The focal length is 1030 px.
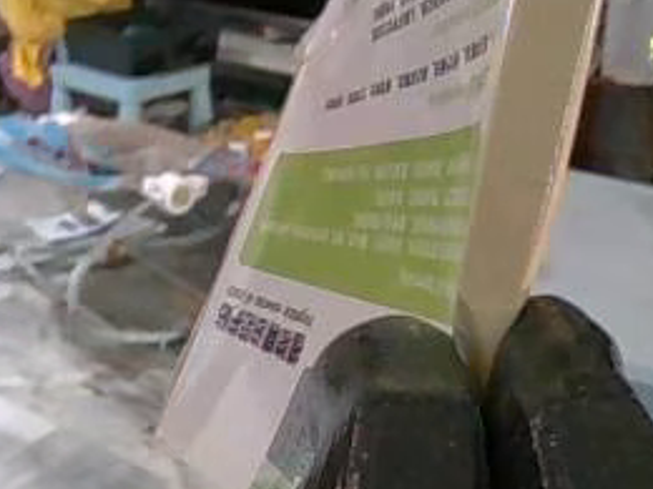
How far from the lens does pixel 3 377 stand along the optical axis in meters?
1.628

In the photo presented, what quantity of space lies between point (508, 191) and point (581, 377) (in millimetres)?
23

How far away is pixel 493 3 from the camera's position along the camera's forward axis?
0.105m

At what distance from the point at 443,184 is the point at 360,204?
3.3 cm

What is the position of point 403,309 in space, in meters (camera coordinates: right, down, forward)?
(0.008, 0.007, 0.112)

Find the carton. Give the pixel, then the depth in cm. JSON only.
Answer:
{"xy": [450, 66], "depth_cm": 11.7}

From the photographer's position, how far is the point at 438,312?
10.0 cm

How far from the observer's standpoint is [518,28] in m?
0.098

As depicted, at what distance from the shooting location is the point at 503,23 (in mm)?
100

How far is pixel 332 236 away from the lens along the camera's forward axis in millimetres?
148

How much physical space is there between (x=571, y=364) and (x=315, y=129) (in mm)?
95

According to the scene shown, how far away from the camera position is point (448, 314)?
0.098 m

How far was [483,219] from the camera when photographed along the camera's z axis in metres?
0.097

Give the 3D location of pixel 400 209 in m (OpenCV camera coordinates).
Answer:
(0.009, -0.004, 0.123)

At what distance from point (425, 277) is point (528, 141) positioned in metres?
0.019
